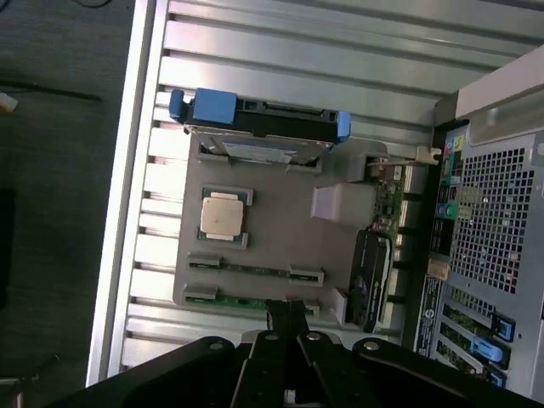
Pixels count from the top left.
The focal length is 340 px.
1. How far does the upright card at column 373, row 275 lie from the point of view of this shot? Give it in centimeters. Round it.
Approx. 30 cm.
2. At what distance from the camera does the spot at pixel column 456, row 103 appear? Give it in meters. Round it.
Approx. 0.33 m.
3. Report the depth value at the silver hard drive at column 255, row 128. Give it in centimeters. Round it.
Approx. 22 cm.
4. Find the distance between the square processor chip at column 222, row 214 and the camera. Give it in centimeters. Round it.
Approx. 35 cm.
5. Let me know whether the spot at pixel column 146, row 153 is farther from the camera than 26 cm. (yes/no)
Yes.
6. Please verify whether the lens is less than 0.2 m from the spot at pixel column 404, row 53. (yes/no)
No.
